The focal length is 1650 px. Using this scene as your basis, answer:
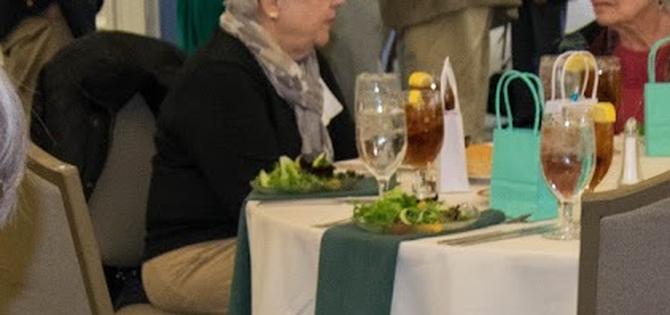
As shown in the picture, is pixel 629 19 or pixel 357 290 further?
pixel 629 19

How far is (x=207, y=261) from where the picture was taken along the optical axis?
145 inches

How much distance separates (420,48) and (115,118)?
2154 millimetres

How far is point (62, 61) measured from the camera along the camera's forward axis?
406cm

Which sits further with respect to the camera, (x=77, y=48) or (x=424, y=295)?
(x=77, y=48)

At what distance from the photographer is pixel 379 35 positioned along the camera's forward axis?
5999 mm

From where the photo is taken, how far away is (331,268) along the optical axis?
287cm

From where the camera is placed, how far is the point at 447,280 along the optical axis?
8.91ft

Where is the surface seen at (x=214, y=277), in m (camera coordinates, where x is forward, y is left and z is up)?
(3.65, 0.26, -0.26)

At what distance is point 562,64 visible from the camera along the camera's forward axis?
3.76 metres

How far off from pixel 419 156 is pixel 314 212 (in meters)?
0.28

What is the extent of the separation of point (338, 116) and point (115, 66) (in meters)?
0.62

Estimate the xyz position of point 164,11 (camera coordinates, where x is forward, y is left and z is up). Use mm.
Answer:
(8863, 902, 774)

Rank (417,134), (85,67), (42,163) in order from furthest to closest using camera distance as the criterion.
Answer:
(85,67)
(417,134)
(42,163)

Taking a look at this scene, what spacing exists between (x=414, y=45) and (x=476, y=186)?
2.59 meters

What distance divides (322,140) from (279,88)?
193 millimetres

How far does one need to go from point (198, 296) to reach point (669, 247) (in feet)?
5.47

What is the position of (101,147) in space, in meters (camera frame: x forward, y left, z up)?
(4.04, 0.56, 0.02)

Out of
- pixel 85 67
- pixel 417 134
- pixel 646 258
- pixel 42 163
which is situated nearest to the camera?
pixel 646 258

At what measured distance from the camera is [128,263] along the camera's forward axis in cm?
404

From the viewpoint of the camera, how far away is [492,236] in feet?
9.33

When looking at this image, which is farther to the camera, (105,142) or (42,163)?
(105,142)

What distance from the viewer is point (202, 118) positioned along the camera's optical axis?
3727 millimetres
